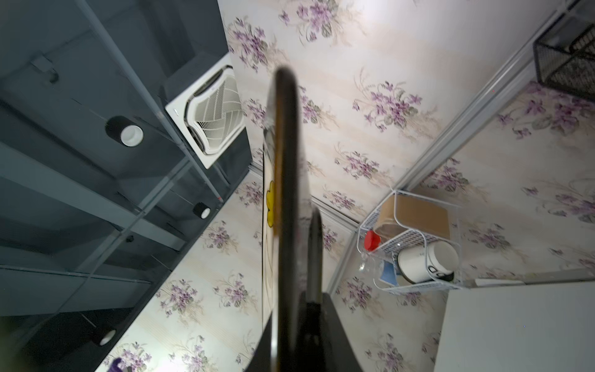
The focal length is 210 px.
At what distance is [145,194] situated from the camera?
2.384 metres

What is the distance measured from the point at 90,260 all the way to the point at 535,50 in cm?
308.7

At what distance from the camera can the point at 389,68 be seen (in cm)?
38.9

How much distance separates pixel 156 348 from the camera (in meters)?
0.686

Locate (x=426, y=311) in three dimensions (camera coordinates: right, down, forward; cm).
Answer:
(48.2, 44.7, 79.1)

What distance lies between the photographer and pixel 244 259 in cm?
82.8

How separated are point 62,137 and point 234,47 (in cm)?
230.9

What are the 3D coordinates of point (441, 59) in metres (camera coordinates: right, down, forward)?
(0.229, -0.190, 0.336)

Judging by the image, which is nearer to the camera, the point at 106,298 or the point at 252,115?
the point at 252,115

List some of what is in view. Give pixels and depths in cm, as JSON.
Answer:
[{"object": "plate", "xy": [284, 193], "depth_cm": 6.0}]

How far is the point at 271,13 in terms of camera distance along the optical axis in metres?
0.428

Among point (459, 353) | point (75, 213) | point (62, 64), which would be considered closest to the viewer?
point (459, 353)

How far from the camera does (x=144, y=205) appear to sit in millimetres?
2338

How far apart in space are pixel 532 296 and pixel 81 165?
3131 mm

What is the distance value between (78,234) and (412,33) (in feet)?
10.223

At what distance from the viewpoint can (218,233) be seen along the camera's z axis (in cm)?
86.1

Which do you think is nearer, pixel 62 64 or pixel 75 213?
pixel 62 64

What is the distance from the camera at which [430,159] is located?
42.3 centimetres
